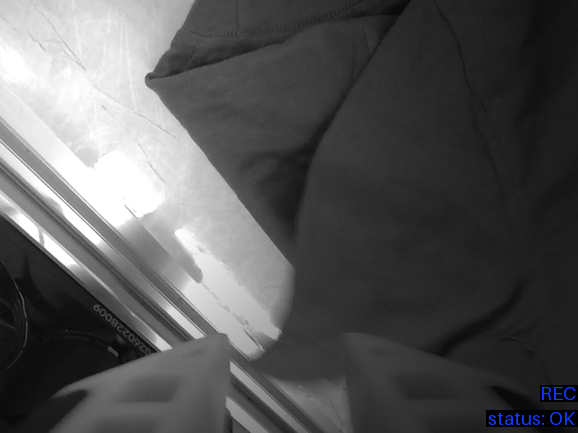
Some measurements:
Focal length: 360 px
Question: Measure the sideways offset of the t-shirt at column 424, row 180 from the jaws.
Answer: 3.2 in right

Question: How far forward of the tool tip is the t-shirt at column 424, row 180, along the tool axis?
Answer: About 4.9 in

